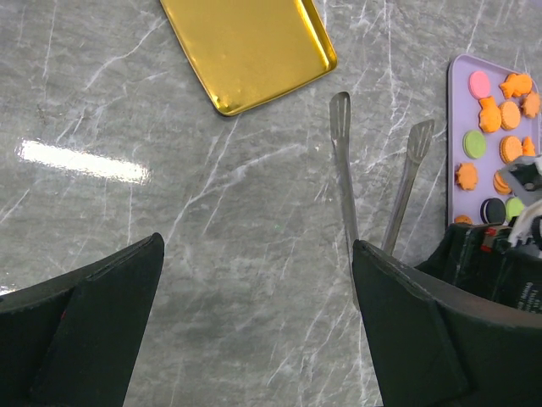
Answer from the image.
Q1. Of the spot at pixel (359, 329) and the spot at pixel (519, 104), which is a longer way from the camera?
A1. The spot at pixel (519, 104)

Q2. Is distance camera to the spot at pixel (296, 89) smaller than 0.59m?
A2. Yep

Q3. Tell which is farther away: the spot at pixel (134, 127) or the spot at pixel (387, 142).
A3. The spot at pixel (387, 142)

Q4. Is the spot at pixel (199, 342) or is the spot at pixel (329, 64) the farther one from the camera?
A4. The spot at pixel (329, 64)

